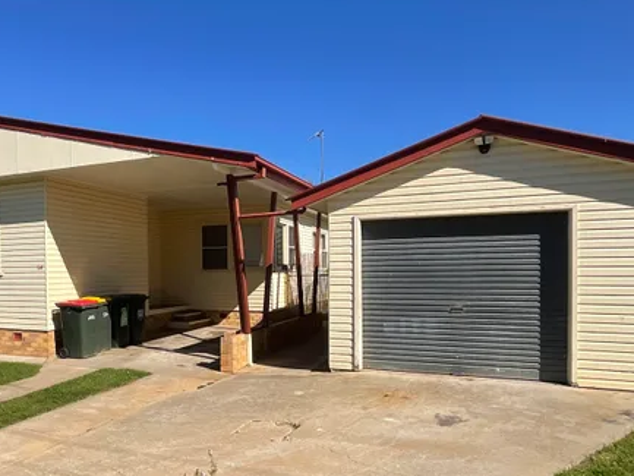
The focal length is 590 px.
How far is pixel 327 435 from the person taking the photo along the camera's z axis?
599 centimetres

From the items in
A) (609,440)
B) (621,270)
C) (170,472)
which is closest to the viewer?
(170,472)

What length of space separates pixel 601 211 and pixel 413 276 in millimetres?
2503

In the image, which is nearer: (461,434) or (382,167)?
(461,434)

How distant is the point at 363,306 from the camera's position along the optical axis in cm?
937

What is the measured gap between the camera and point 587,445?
226 inches

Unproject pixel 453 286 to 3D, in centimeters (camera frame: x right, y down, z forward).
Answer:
(192, 72, 894)

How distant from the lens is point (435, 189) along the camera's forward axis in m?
8.98

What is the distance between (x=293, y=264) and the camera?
52.9 ft

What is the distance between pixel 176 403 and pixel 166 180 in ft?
18.6

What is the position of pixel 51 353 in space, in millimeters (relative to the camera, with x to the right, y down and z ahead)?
(-5160, 2249, 10806)

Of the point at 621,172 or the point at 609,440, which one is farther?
the point at 621,172

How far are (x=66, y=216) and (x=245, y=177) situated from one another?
3955 mm

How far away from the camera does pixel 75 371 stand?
31.0ft

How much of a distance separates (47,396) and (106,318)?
12.3ft

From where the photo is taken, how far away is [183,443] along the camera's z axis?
573 centimetres

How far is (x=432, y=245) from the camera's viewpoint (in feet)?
29.7

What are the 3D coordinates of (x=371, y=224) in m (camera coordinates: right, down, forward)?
(0.79, -0.18, 9.38)

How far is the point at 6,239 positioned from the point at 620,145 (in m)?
10.4

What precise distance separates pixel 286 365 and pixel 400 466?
5219mm

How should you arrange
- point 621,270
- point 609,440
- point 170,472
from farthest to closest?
point 621,270 → point 609,440 → point 170,472

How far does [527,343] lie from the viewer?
858cm

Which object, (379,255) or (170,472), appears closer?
(170,472)
